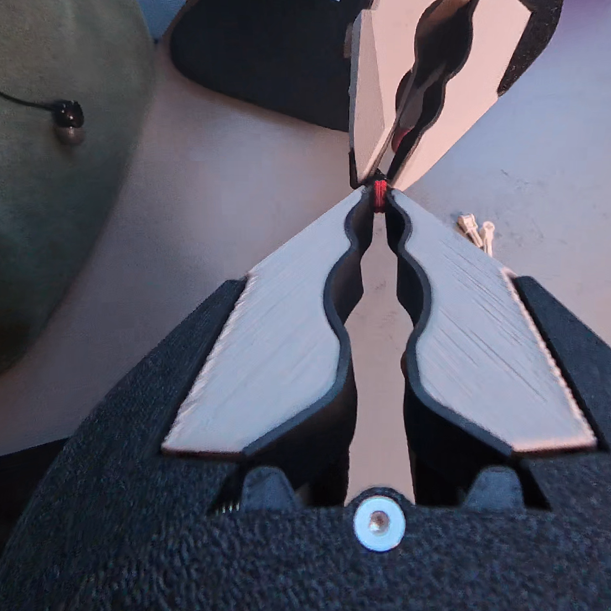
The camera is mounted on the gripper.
Compute the norm of the vector from point [459, 297] to the grey table located at [601, 137]. [cm] Roughly is fine.

about 32 cm

Compute the norm of the vector from point [259, 457] to point [564, 198]. [cm] Roughly is fine.

about 29 cm

Compute the norm of the vector from point [389, 179] to point [319, 138]. [cm] Roughly is fine.

about 15 cm

Compute the norm of the vector from point [515, 71] to point [562, 188]. [cm] Roughly is fine.

about 15 cm

Give me the depth of the grey table located at [601, 137]. [cm] Roughly is fine.

about 30 cm

